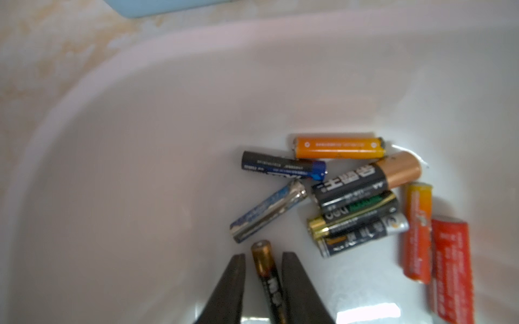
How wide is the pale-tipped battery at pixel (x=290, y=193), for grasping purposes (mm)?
10 millimeters
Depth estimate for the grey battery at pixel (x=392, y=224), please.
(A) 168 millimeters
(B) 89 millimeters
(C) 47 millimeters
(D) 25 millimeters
B
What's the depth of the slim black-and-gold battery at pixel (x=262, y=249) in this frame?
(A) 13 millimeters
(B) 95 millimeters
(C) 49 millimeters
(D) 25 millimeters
B
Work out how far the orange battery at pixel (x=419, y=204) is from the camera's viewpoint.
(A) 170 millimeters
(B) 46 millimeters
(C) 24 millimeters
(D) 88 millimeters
D
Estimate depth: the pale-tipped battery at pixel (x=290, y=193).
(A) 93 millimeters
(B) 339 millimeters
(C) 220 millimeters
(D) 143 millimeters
A
